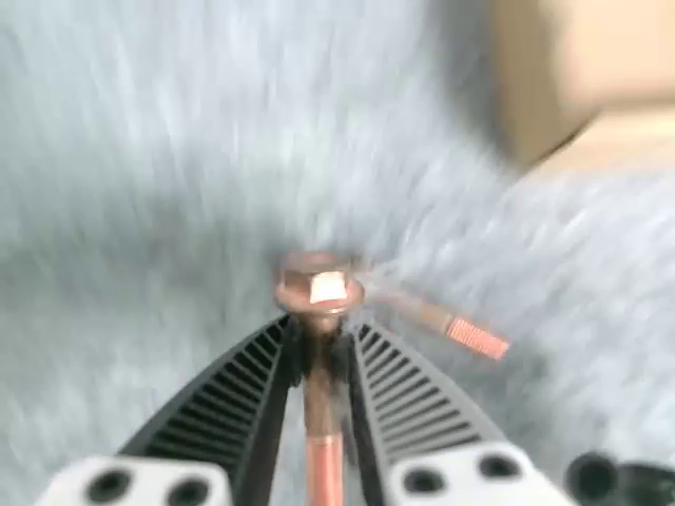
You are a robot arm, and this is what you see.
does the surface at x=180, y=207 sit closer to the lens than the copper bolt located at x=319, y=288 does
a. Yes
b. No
b
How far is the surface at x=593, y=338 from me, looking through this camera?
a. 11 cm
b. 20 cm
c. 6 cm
b
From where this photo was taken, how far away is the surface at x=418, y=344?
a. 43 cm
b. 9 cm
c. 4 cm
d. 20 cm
d
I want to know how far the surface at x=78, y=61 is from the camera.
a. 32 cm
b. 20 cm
b
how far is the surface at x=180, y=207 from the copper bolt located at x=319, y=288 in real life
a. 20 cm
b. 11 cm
b
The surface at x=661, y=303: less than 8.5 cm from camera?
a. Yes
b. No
b
